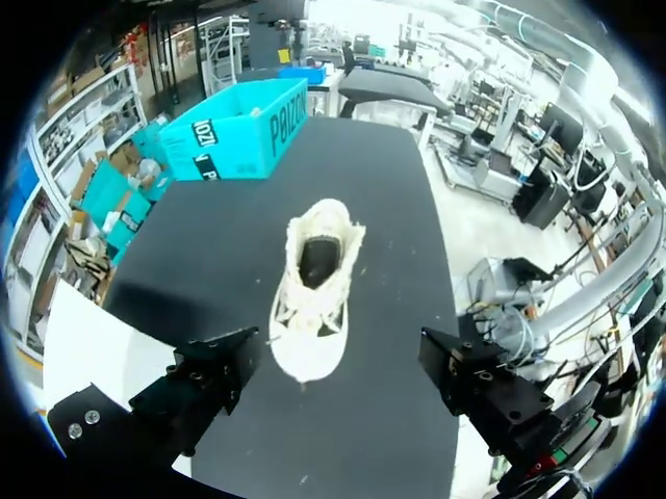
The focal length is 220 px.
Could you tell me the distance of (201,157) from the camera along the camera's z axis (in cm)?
38.7

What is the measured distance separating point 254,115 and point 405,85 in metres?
1.626

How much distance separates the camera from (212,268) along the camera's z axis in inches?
12.53

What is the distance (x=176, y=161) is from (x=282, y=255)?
1.245 feet

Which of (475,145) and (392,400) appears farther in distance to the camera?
(475,145)

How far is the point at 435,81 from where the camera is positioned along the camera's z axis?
2.611m

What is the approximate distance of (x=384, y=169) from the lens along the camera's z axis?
20.01 inches

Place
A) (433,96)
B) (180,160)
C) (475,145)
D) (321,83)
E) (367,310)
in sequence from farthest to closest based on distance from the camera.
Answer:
(475,145) > (433,96) > (321,83) > (180,160) > (367,310)

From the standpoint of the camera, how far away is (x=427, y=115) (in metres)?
1.094

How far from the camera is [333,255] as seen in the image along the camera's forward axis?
0.269 m

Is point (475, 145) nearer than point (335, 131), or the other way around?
point (335, 131)

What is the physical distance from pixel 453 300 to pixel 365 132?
0.568 m

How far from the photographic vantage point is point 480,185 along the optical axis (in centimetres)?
160.9

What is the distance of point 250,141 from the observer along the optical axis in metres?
0.366

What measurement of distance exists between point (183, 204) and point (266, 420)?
1.476 feet

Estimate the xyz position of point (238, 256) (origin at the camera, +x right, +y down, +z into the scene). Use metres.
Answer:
(-0.164, 0.001, 0.336)

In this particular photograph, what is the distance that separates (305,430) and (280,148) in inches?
22.27

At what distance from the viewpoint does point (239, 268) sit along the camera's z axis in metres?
0.324

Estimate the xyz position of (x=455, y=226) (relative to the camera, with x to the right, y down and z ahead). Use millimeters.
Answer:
(866, -220, 1469)

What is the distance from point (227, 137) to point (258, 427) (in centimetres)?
49.1

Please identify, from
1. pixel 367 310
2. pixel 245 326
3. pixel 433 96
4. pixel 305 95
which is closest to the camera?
pixel 245 326

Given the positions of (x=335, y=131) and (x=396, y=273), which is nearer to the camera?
(x=396, y=273)

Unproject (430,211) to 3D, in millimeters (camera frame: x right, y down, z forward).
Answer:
(197, -95, 440)
